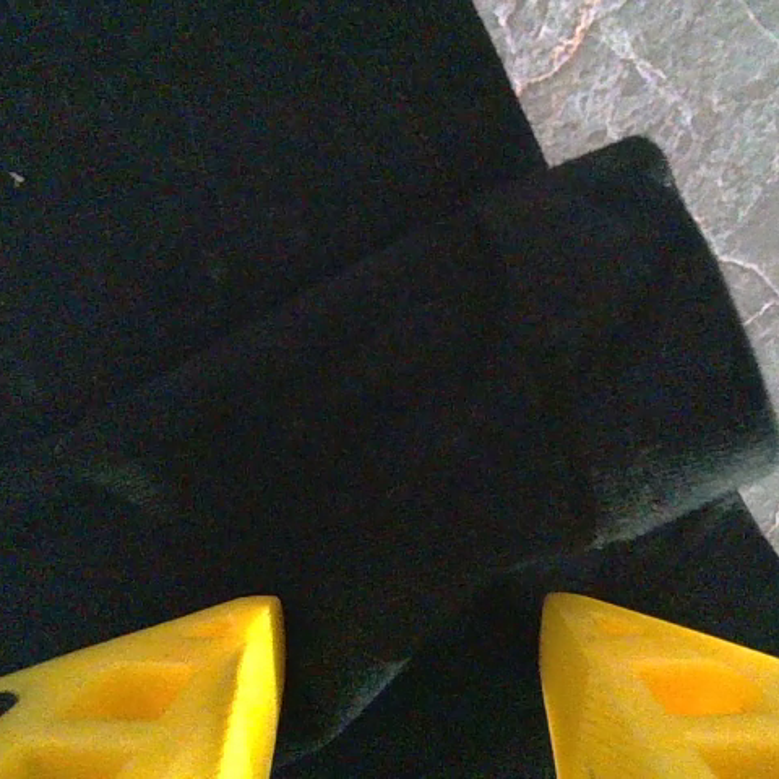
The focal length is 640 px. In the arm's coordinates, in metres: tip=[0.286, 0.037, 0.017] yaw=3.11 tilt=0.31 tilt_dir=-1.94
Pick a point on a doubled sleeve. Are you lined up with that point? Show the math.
Doubled sleeve: pixel (601, 374)
Spot straight below the gripper: (414, 622)
Error right in the image ~ 0.027 m
Error up in the image ~ 0.037 m
Image right, in the arm's axes = (cos(yaw), sin(yaw)) = (cos(3.11), sin(3.11)) = (-1.000, 0.032)
Image up, in the arm's axes = (-sin(yaw), cos(yaw)) = (-0.032, -1.000)
Move = error right * image right + error up * image up = 0.027 * (-1.000, 0.032) + 0.037 * (-0.032, -1.000) = (-0.028, -0.036) m
New position = tip + move = (0.286, 0.037) + (-0.028, -0.036) = (0.258, 0.001) m
Distance to move = sqrt((-0.028)**2 + (-0.036)**2) = 0.046 m
Lined up (within 0.02 m)? 0.046 >= 0.02, so no
